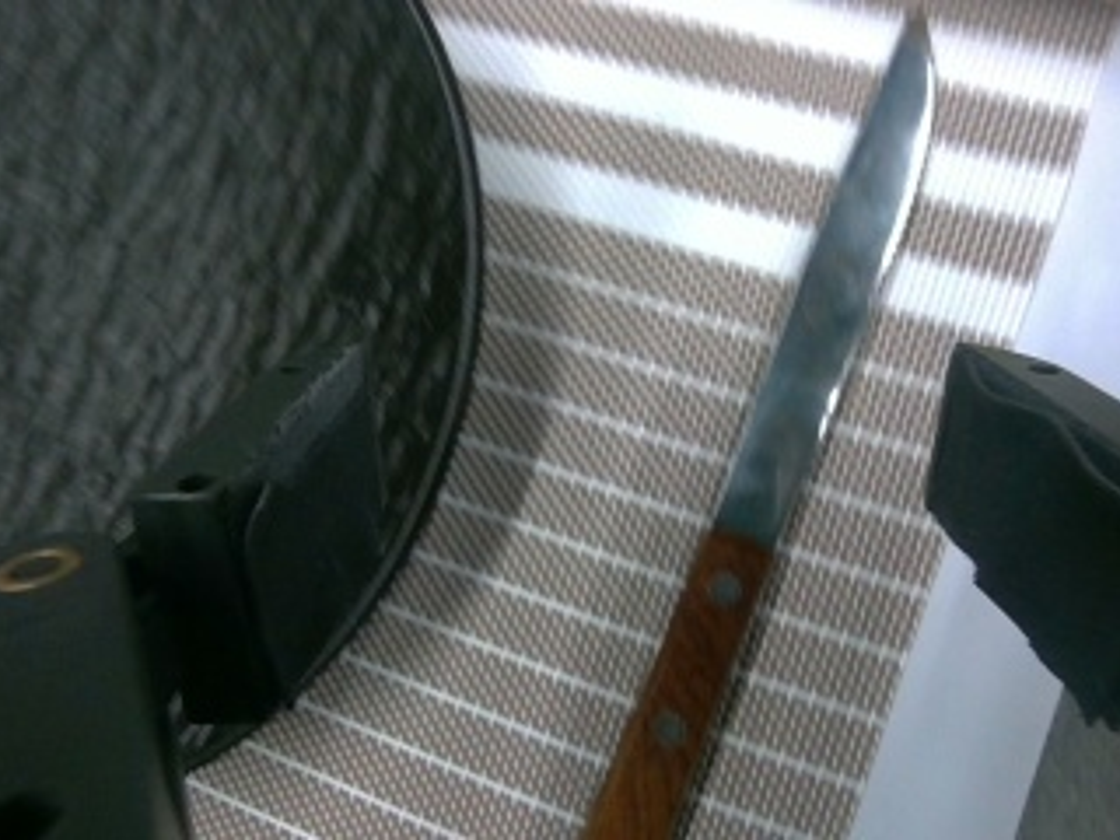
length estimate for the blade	101 mm.
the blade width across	13 mm.
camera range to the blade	147 mm.
